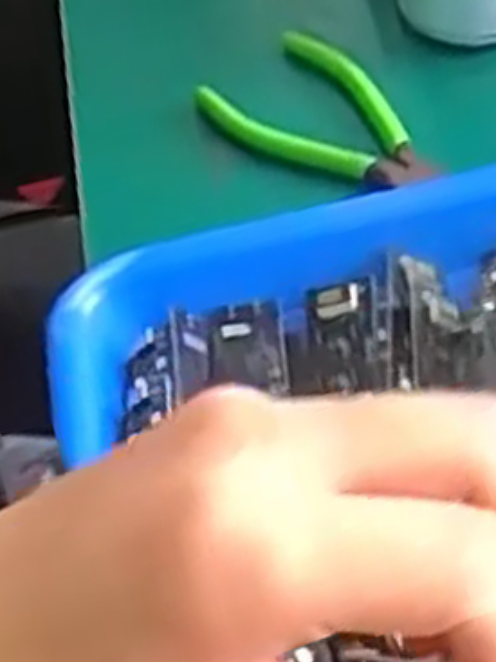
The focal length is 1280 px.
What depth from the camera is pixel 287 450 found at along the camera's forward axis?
0.215 m

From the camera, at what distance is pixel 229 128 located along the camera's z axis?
50.8 centimetres

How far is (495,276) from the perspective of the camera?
0.425 meters

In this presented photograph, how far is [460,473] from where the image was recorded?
212 millimetres

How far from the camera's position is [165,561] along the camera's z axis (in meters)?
0.203

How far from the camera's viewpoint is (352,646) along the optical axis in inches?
9.37

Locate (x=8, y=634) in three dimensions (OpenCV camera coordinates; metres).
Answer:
(-0.041, 0.053, 0.226)

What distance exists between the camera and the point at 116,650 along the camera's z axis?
0.212 metres

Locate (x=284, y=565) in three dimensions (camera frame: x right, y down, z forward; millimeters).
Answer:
(6, 36, 197)

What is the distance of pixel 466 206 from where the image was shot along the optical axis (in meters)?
0.435

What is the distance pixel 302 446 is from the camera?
21.5cm
